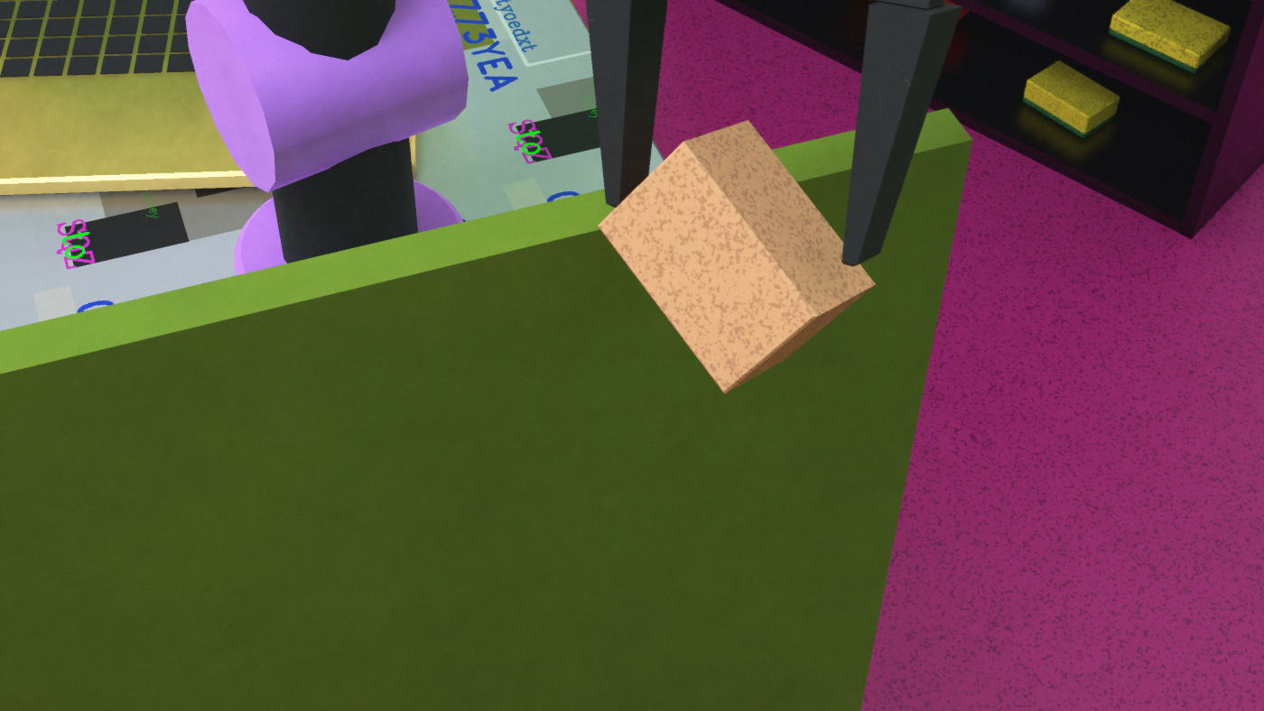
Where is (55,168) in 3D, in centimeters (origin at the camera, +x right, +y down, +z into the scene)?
(-31.6, -10.3, 99.5)

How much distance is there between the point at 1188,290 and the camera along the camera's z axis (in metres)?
2.06

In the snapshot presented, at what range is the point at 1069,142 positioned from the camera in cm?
221.4

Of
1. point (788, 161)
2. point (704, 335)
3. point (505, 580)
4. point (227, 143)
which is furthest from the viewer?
point (227, 143)

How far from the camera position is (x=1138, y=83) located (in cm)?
204.7

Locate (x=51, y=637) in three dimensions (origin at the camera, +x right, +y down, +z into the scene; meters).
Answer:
(-0.223, 0.108, 0.697)

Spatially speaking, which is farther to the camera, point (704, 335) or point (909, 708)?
point (909, 708)

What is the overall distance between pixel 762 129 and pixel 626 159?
1.70m

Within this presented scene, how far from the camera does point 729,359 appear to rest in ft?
1.82

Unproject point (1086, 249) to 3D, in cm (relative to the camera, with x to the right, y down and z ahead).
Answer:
(52.8, -12.3, 210.8)

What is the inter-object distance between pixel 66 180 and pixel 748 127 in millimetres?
542

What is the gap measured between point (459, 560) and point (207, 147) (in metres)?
0.36

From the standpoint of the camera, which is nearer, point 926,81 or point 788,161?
point 926,81

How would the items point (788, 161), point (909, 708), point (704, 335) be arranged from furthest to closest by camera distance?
point (909, 708) > point (788, 161) > point (704, 335)

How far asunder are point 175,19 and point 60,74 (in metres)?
0.08

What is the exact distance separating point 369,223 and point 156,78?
0.25m

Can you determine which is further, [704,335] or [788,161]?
[788,161]

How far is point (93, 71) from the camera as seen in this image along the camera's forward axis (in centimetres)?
105.2

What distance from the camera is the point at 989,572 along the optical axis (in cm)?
178.6

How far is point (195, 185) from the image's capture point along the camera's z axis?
999 mm

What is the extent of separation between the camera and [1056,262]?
2.09m

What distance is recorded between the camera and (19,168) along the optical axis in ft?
3.26

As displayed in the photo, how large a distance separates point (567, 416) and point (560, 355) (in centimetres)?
3.6
